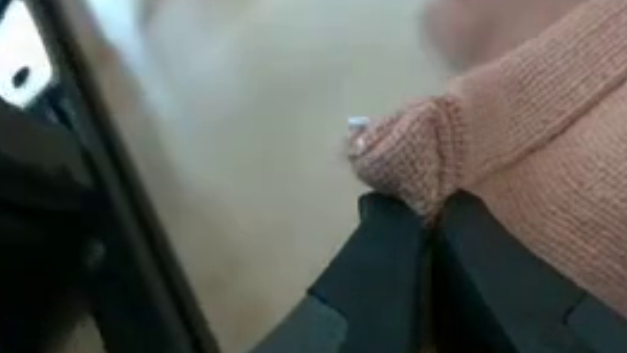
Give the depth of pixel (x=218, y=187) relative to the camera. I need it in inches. 9.3 inches
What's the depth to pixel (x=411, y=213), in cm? 9.9 centimeters
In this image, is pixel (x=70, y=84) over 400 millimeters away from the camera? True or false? false
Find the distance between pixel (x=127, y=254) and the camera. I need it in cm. 22.3 centimeters
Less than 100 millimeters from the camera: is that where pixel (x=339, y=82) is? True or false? false
